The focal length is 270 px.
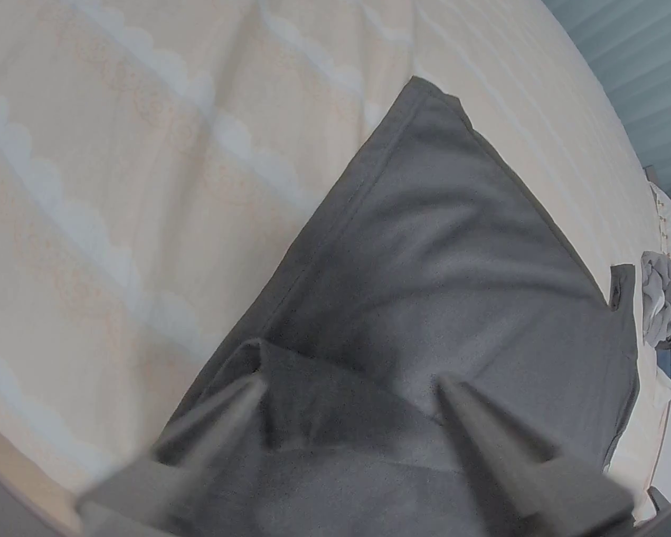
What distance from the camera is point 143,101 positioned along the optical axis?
0.322ft

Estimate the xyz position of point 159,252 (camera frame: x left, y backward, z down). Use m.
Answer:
(0.070, -0.100, -0.005)

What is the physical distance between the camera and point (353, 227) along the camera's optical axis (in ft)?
0.417

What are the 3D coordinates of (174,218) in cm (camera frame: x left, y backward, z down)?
(6.6, -10.3, -1.9)

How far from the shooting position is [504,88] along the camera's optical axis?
0.722 feet

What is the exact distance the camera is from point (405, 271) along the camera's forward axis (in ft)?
0.442

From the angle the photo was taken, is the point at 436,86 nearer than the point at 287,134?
No

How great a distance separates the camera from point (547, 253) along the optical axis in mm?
197

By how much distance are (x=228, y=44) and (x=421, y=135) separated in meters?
0.122

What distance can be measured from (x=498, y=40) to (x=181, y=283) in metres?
0.419

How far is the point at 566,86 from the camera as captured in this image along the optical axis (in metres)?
0.338

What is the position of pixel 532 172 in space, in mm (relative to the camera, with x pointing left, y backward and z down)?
(-190, -216, -90)

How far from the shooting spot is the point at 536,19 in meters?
0.380

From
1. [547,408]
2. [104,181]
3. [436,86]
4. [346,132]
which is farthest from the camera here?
[547,408]

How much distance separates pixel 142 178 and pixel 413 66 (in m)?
0.189

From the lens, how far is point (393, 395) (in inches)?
5.12

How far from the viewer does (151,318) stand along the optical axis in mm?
97

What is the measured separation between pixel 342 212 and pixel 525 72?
363mm

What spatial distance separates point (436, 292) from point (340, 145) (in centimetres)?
9.4

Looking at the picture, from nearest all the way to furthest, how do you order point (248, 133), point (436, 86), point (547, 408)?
point (248, 133), point (436, 86), point (547, 408)

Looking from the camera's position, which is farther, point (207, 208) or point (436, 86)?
point (436, 86)

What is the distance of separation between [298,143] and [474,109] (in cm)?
16.5

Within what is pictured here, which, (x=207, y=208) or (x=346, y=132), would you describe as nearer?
(x=207, y=208)
